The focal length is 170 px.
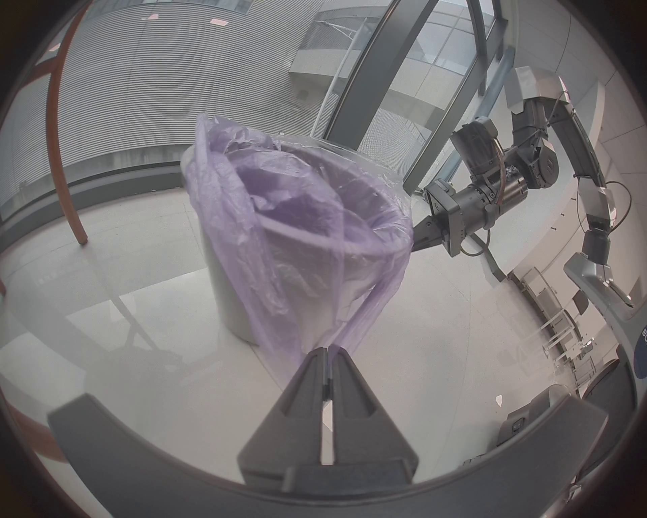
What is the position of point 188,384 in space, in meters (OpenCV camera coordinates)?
(-0.181, 0.167, 0.164)

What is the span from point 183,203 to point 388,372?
0.629m

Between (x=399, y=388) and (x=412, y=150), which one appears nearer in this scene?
(x=399, y=388)

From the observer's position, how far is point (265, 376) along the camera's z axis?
216 millimetres

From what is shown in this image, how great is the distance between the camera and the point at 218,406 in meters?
0.161

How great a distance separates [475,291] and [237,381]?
46.30 inches

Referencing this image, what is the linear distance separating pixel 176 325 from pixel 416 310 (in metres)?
0.561

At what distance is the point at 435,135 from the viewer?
1.452 m

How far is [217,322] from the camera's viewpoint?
242mm

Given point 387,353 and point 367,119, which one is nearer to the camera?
point 387,353

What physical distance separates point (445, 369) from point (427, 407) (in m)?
0.134

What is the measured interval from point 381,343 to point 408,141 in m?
1.653

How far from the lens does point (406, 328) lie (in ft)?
1.294

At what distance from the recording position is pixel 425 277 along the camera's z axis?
62.6 cm

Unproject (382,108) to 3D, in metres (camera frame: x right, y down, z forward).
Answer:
(0.356, -0.907, 0.814)

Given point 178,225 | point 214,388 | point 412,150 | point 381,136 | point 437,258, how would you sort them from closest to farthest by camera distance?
point 214,388, point 178,225, point 437,258, point 381,136, point 412,150

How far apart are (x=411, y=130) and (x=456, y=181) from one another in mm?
1656

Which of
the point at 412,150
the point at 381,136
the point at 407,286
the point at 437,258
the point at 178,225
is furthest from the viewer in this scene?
the point at 412,150

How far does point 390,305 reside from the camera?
432 mm

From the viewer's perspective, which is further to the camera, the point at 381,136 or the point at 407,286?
the point at 381,136

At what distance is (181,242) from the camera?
30.4cm

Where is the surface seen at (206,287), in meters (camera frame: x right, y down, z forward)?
(-0.208, 0.050, 0.271)

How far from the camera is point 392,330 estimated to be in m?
0.372
